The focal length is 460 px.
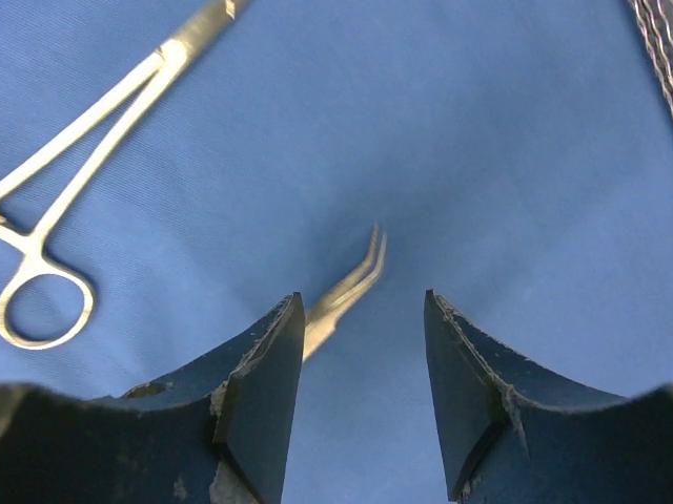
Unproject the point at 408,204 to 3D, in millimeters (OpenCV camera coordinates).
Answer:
(27, -17, 165)

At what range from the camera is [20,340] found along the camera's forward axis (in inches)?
5.83

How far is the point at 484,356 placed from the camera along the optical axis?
0.294 feet

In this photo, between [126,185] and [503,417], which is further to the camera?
[126,185]

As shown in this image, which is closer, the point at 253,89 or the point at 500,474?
the point at 500,474

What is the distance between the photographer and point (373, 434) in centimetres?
18.6

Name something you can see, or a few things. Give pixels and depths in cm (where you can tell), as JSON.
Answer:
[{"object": "ring-handled clamp", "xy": [168, 55]}, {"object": "blue cloth", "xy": [513, 158], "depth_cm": 16.8}, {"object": "curved tweezers", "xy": [355, 277], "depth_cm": 16.8}]

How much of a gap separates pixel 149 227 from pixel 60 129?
3.7 centimetres

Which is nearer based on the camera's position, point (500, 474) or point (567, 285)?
point (500, 474)

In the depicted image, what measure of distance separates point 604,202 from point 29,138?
0.671 feet

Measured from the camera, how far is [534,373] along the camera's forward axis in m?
0.082

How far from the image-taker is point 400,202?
16.4cm

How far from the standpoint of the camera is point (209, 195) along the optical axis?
0.151m

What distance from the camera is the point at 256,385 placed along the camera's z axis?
3.34 inches

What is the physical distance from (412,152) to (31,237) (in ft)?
0.405

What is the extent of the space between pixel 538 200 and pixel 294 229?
0.317 feet

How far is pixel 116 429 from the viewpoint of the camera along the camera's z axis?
0.045 metres

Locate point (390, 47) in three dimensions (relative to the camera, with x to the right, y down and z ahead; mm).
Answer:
(18, -68, 150)
